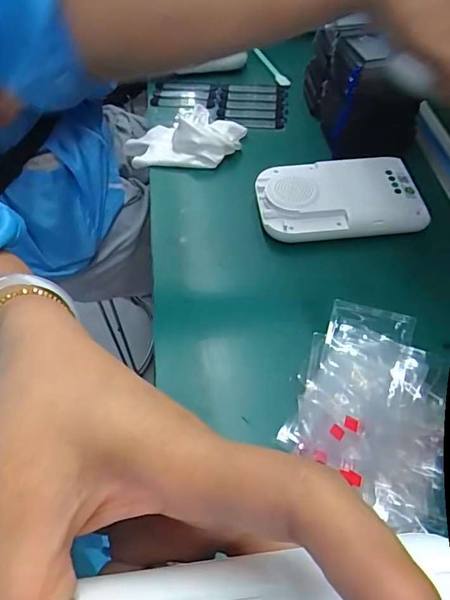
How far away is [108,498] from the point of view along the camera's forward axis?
122 mm

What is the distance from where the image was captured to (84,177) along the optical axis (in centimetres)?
69.2

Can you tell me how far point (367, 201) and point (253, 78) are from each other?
0.278m

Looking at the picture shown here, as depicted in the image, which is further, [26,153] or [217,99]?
[26,153]

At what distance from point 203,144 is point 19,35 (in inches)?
8.94

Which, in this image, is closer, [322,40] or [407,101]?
[407,101]

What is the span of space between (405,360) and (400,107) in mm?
289

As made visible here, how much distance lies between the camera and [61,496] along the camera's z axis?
115 mm

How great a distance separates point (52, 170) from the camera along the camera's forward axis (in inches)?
25.69

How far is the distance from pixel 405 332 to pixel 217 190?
262 mm

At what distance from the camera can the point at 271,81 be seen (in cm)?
59.9

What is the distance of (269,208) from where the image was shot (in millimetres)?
434

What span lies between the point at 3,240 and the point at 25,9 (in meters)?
0.139

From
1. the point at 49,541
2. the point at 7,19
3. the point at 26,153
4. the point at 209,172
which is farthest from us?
the point at 26,153

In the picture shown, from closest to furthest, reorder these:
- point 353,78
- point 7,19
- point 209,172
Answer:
point 7,19
point 353,78
point 209,172

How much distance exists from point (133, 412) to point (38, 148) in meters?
0.622

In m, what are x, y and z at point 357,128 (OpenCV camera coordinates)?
(0.142, -0.185, 0.501)

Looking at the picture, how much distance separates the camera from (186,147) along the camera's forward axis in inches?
19.62

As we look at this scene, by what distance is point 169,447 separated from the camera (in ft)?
0.395

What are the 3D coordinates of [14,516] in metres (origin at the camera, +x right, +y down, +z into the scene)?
(-0.050, 0.052, 0.111)

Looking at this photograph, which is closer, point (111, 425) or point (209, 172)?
point (111, 425)

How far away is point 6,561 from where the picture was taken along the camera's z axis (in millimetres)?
106

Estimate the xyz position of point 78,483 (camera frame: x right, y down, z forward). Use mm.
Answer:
(-38, 47, 120)
